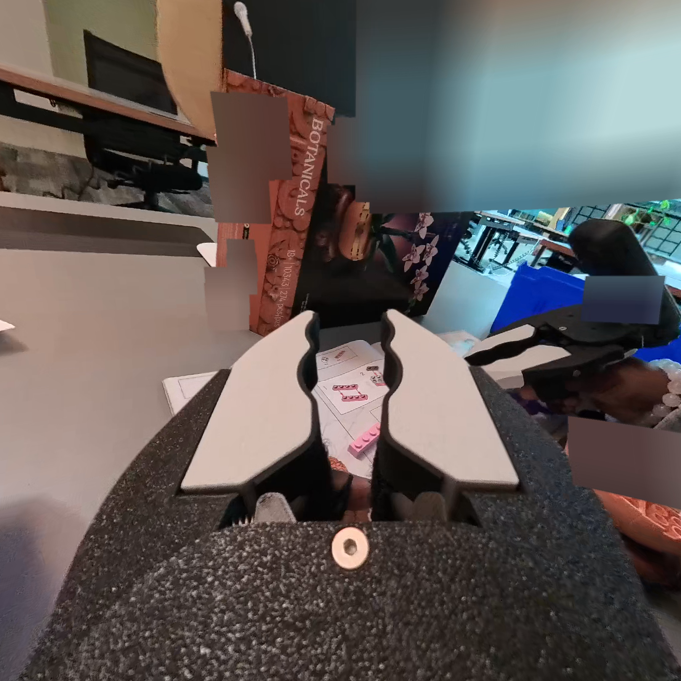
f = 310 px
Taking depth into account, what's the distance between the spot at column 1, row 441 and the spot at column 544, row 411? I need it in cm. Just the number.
40.2
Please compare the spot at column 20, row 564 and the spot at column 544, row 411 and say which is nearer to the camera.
spot at column 20, row 564
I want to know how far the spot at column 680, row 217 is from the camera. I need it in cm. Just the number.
461.6
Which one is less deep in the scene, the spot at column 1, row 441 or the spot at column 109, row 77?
spot at column 1, row 441
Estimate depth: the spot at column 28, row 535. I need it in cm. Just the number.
12.9
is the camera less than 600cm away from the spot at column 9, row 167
Yes.
